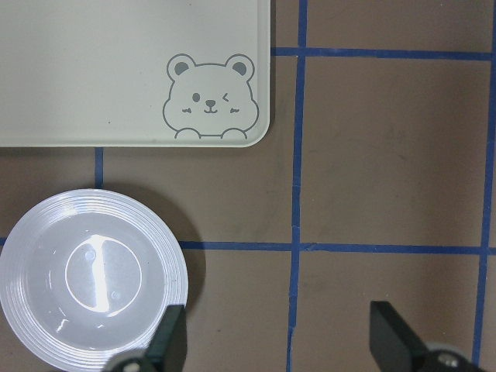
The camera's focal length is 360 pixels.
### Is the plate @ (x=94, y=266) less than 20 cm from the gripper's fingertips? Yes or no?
No

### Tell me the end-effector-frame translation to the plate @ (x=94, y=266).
Left: 20.5 cm, then down: 7.4 cm, then forward: 27.8 cm

